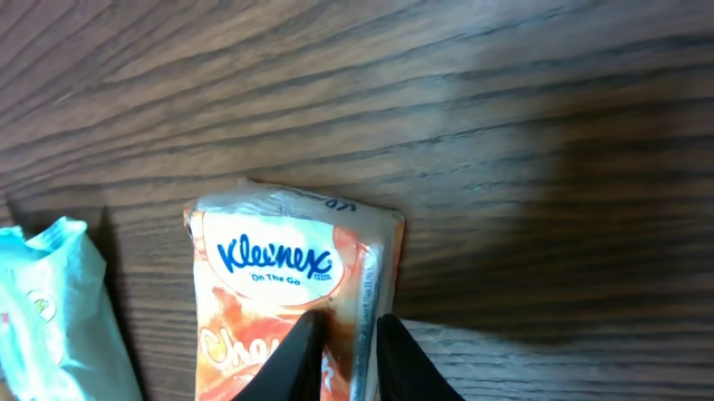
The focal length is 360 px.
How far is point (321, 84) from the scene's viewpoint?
0.09m

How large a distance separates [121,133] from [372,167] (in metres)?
0.10

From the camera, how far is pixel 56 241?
0.437 feet

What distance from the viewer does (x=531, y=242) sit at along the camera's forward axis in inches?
3.30

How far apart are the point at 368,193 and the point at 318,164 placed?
0.054 ft

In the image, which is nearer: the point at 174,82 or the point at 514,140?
the point at 514,140

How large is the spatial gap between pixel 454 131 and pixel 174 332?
136 millimetres

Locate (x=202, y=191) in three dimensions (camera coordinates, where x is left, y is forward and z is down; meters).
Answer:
(0.051, 0.121, -0.003)

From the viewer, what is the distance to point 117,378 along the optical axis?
0.15 m

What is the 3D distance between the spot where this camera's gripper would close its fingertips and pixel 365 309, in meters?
0.01

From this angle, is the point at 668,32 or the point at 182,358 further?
the point at 182,358

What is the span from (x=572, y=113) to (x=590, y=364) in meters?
0.06

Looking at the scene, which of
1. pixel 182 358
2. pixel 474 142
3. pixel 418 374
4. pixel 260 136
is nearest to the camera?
pixel 418 374

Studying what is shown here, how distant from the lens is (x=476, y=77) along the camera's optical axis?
7.9cm

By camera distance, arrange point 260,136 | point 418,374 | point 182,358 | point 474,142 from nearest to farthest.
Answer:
point 418,374 → point 474,142 → point 260,136 → point 182,358

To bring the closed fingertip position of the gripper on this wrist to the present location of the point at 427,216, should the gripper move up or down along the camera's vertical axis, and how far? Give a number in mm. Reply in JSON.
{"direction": "up", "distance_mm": 30}

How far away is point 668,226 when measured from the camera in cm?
7.2

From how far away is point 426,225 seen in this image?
0.09 m

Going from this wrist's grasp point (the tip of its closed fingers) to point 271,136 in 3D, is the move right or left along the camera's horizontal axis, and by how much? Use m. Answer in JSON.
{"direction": "left", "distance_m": 0.024}

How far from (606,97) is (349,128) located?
5.6 cm

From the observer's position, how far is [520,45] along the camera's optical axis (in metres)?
0.07

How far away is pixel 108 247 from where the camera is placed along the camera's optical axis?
151mm

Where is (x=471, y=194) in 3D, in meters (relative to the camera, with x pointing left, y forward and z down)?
(-0.028, 0.086, -0.001)

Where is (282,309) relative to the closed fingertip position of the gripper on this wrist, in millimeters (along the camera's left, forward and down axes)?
(19, 3, -5)

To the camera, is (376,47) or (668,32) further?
(376,47)

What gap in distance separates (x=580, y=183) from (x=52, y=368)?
20.0 cm

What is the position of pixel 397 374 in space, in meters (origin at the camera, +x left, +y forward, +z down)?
(-0.008, 0.064, 0.031)
